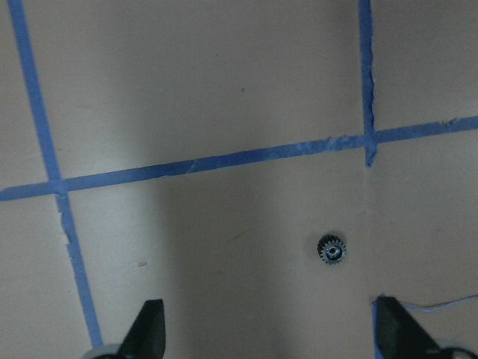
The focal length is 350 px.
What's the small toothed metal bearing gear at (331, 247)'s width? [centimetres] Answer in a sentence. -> The small toothed metal bearing gear at (331, 247) measures 2.5 cm across.
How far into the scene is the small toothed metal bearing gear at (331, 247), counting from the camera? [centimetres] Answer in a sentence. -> Relative to the camera, the small toothed metal bearing gear at (331, 247) sits at a depth of 28.1 cm.
